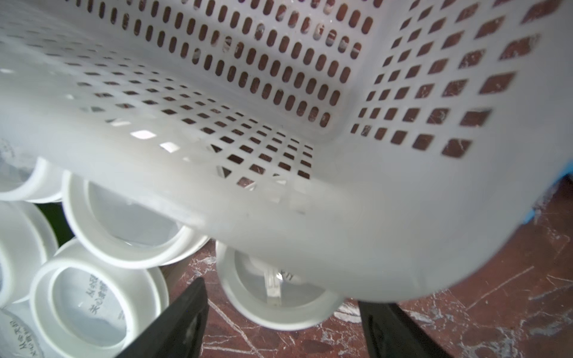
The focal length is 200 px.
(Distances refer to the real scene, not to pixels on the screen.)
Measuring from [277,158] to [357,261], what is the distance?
0.189 ft

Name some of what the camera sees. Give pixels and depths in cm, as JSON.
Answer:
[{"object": "sixth jar", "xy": [272, 294], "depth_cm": 10.4}]

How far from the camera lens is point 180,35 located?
0.147m

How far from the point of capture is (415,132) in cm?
8.6

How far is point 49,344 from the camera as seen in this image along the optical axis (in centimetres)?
11.2

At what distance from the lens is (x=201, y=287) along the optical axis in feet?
0.300

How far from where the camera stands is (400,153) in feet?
0.290

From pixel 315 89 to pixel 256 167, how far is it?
85 mm

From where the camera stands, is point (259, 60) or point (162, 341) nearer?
point (162, 341)

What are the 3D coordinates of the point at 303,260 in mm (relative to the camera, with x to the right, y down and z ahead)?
(7, 25, 64)

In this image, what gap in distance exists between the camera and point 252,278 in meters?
0.101

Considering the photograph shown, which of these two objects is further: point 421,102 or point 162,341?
point 421,102

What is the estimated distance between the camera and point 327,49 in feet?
0.461

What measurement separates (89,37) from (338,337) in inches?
12.15

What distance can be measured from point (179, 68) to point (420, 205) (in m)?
0.171

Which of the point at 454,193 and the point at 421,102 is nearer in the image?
the point at 454,193

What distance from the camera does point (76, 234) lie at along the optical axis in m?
0.090

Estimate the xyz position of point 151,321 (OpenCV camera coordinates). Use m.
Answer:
(-0.071, 0.074, 0.110)
